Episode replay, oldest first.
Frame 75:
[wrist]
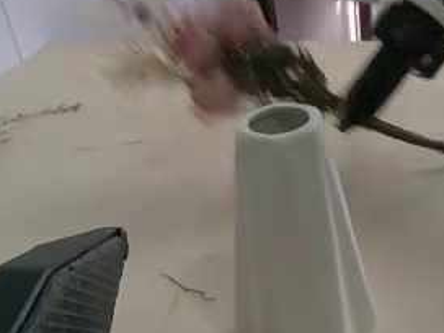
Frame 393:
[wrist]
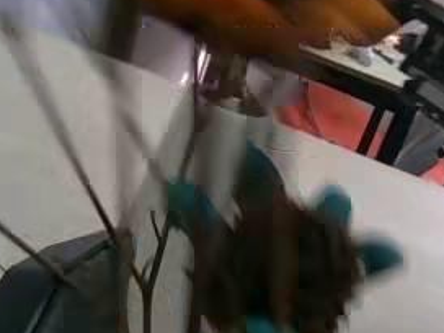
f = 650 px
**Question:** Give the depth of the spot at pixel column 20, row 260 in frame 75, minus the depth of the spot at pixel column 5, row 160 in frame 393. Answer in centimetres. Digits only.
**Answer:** -35.3

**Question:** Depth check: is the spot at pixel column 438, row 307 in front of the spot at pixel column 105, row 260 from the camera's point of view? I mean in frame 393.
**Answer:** No.

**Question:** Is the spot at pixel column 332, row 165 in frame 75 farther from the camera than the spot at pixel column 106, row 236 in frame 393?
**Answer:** Yes.

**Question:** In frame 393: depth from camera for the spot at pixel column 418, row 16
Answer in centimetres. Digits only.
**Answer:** 29.1

